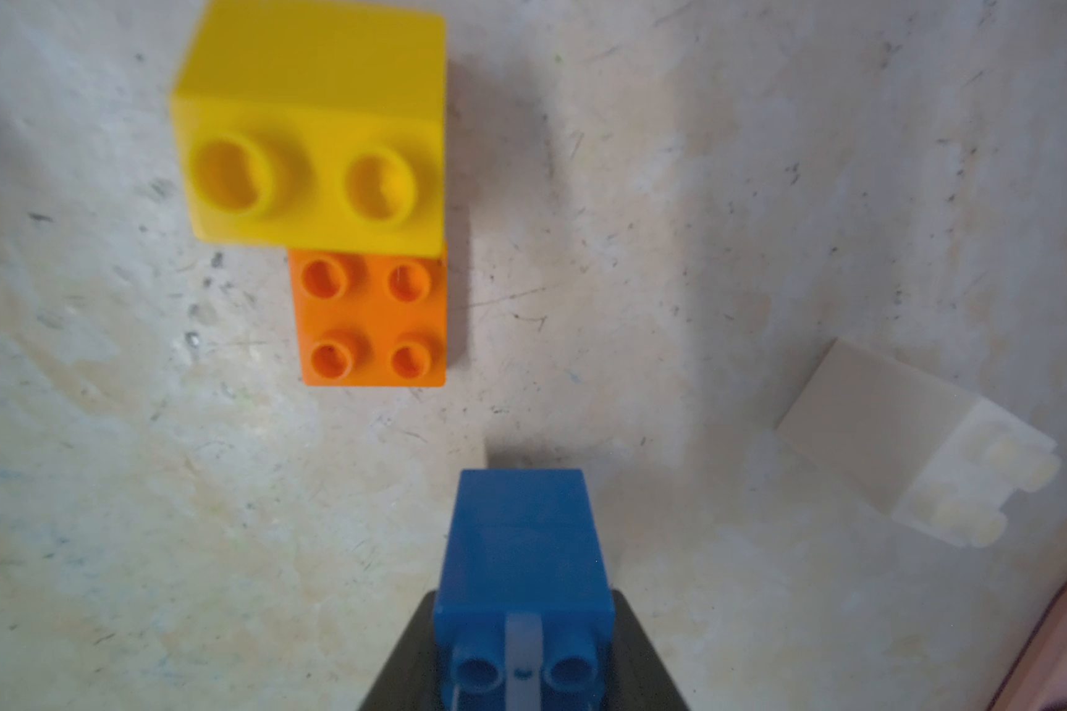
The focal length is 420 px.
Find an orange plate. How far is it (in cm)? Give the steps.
Location: (372, 302)
Opposite edges: (296, 317), (446, 320)
Apparent size = √((446 − 296)² + (320 − 317)²) = 150 px
True size ≈ 3.0 cm
Distance from the camera = focal length × true size ÷ apparent size = 420 × 3.0 ÷ 150 = 8.4 cm
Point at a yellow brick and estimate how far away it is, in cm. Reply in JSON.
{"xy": [265, 138], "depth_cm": 5.0}
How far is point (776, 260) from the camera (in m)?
0.109
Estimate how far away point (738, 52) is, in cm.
9.0
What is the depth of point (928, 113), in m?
0.101
